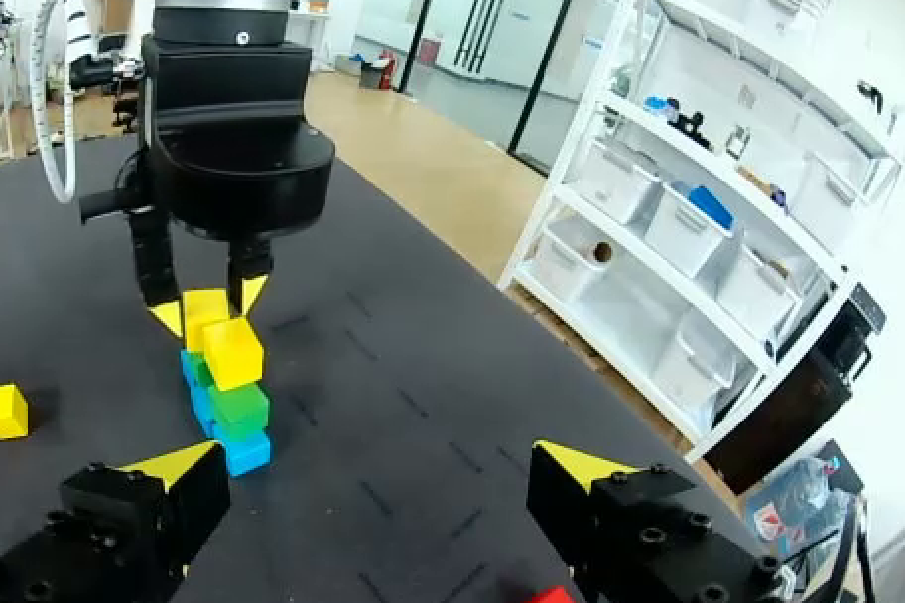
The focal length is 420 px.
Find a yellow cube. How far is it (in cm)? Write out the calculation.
Location: (233, 350)
Opposite edges: (224, 322), (244, 383)
Size in pixels = √((244 - 224)² + (383 - 322)²) = 64 px
True size ≈ 3.9 cm
Distance = focal length · true size / size in pixels = 420 · 3.9 / 64 = 25.6 cm
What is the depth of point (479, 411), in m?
0.364
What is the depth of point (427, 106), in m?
3.804
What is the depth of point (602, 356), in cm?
159.5
